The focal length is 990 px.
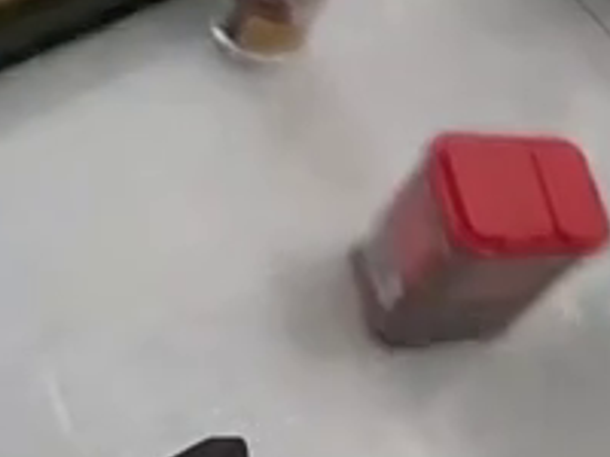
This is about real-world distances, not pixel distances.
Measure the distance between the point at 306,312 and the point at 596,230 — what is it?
11.5cm

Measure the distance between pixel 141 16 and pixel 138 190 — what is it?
0.273ft

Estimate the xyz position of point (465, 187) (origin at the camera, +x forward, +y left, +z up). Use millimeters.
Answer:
(330, -54, 14)

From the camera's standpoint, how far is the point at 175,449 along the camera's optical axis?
1.120 feet

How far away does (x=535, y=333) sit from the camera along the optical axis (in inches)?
16.20

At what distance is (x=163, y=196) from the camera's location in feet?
1.280

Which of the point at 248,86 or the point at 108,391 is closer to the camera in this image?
the point at 108,391

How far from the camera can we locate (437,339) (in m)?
0.386

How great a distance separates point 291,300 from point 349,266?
3.0 centimetres

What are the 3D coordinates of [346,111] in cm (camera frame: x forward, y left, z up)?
(43.9, -1.9, 5.1)

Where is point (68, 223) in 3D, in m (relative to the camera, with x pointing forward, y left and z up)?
(0.373, 0.082, 0.001)

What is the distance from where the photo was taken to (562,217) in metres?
0.336

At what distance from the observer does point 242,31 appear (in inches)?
16.69

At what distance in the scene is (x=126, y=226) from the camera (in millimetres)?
379

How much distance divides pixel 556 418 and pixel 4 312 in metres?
0.211

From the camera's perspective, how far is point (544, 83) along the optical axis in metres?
0.489

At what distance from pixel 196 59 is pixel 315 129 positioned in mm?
55

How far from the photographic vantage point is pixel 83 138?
0.392 m
